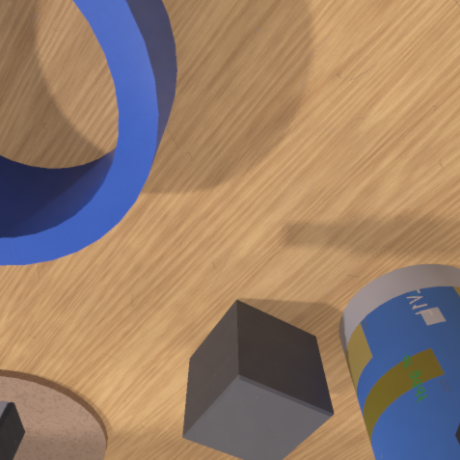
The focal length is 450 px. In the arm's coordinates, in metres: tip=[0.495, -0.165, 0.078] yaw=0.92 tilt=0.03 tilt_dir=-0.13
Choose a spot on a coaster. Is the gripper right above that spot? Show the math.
Coaster: at (38, 405)
Where the gripper would land: (232, 225)
Offset right in the picture ≈ -0.101 m
Offset up in the picture ≈ -0.105 m
Picture right, in the arm's axes = (cos(yaw), sin(yaw)) = (cos(0.92), sin(0.92)) = (0.606, 0.796)
Picture up, in the arm's axes = (-sin(yaw), cos(yaw)) = (-0.796, 0.606)
Move = offset right × picture right + offset up × picture up = -0.101 × (0.606, 0.796) + (-0.105) × (-0.796, 0.606) = (0.022, -0.144) m
New position = tip + move = (0.495, -0.165) + (0.022, -0.144) = (0.517, -0.309) m
Length of the move = √(0.022² + (-0.144)²) = 0.146 m
Lined up (within 0.02 m)? 0.146 ≥ 0.02, so no
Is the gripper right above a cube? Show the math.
Cube: at (256, 387)
Where the gripper would land: (232, 225)
Offset right in the picture ≈ 0.008 m
Offset up in the picture ≈ -0.043 m
Picture right, in the arm's axes = (cos(yaw), sin(yaw)) = (cos(0.92), sin(0.92)) = (0.606, 0.796)
Picture up, in the arm's axes = (-sin(yaw), cos(yaw)) = (-0.796, 0.606)
Move = offset right × picture right + offset up × picture up = 0.008 × (0.606, 0.796) + (-0.043) × (-0.796, 0.606) = (0.039, -0.020) m
New position = tip + move = (0.495, -0.165) + (0.039, -0.020) = (0.534, -0.185) m
Length of the move = √(0.039² + (-0.020)²) = 0.044 m
Lined up (within 0.02 m)? 0.044 ≥ 0.02, so no
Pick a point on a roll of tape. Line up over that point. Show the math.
Roll of tape: at (40, 202)
Where the gripper would land: (232, 225)
Offset right in the picture ≈ -0.061 m
Offset up in the picture ≈ 0.026 m
Picture right, in the arm's axes = (cos(yaw), sin(yaw)) = (cos(0.92), sin(0.92)) = (0.606, 0.796)
Picture up, in the arm's axes = (-sin(yaw), cos(yaw)) = (-0.796, 0.606)
Move = offset right × picture right + offset up × picture up = -0.061 × (0.606, 0.796) + 0.026 × (-0.796, 0.606) = (-0.058, -0.033) m
New position = tip + move = (0.495, -0.165) + (-0.058, -0.033) = (0.437, -0.198) m
Length of the move = √((-0.058)² + (-0.033)²) = 0.067 m
Lined up already (within 0.02 m)? 0.067 ≥ 0.02, so no
